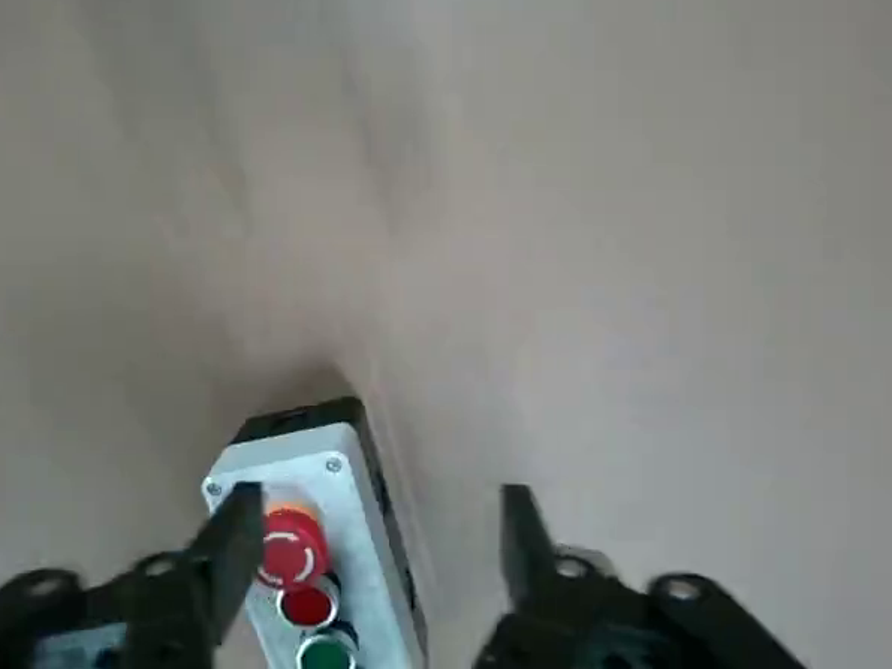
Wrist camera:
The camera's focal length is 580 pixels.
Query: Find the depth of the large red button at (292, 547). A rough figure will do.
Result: 25 centimetres
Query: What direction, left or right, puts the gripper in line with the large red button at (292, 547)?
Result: Left
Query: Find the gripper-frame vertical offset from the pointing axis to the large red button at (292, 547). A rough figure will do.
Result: Down 6 centimetres
